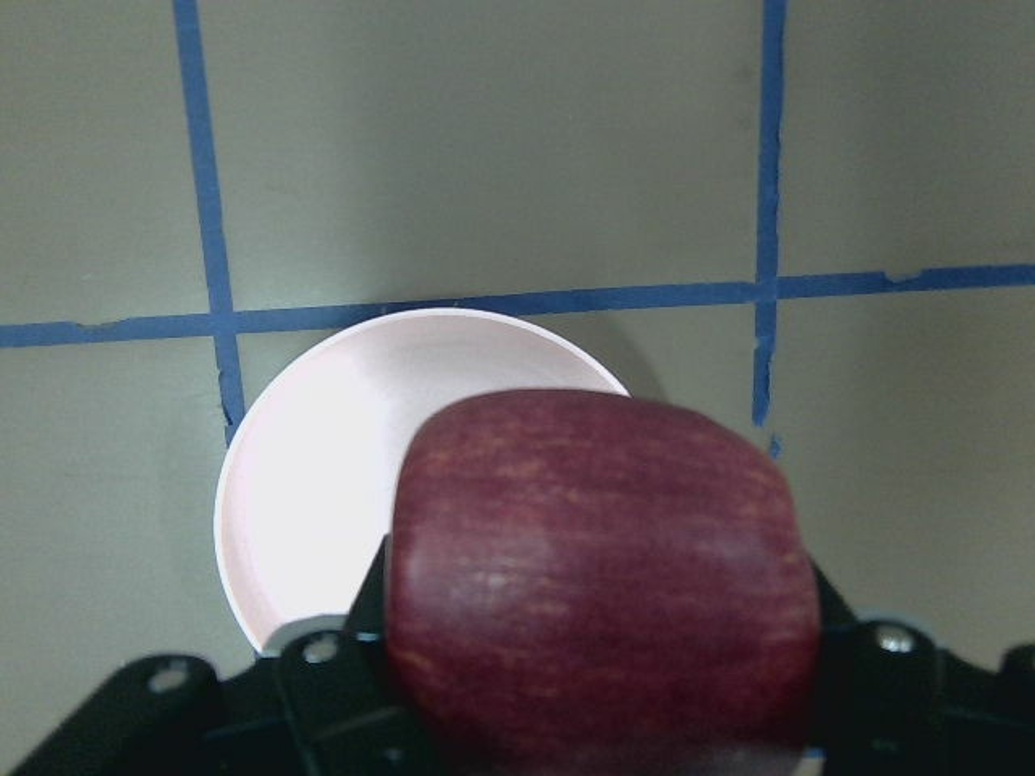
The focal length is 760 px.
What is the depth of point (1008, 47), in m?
0.32
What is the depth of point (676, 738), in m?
0.11
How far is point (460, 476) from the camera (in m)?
0.12
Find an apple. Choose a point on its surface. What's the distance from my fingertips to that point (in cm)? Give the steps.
Where the fingertips would meet: pixel (585, 568), depth ≈ 15.9 cm
Apple: pixel (602, 610), depth ≈ 10.6 cm
Forward = object depth - fingertip depth = 10.6 - 15.9 = -5.3 cm
Right of the fingertips ≈ -0.1 cm
Down from the fingertips ≈ -0.7 cm
Distance = sqrt(forward^2 + right^2 + down^2) = sqrt((-5.3)^2 + (-0.1)^2 + (-0.7)^2) = 5.3 cm
